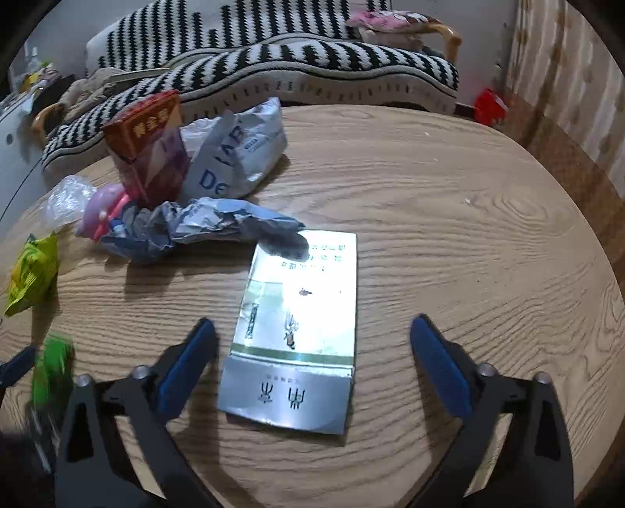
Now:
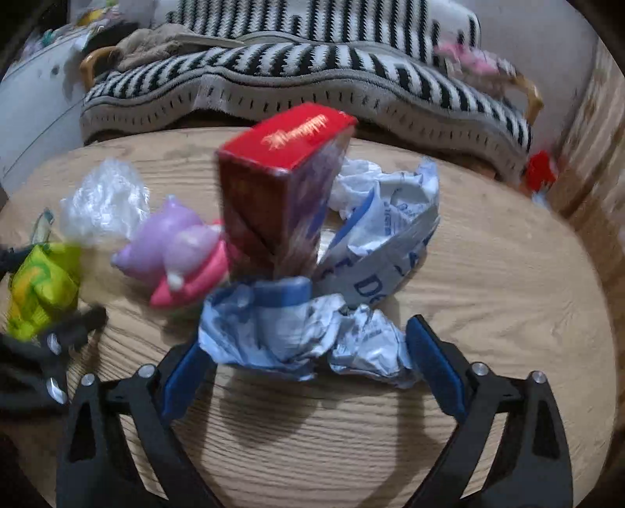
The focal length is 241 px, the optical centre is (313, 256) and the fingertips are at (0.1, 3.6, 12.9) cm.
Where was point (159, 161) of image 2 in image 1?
[106, 174]
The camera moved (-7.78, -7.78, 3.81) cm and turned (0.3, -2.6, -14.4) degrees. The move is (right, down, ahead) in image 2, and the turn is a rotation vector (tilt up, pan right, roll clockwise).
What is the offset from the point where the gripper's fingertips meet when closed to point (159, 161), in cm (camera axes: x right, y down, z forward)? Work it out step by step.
Match in image 1: (106, 174)
Lens distortion: too large to triangulate
Depth by eye ≈ 20.0 cm
Right of the camera ≈ -16.1 cm
Down from the camera ≈ -10.0 cm
Offset = (right, down, depth) − fingertips = (-16.1, -10.0, 20.0) − (0.1, 3.6, 12.9) = (-16.2, -13.6, 7.1) cm
If I closed now, would that point be between the fingertips? no
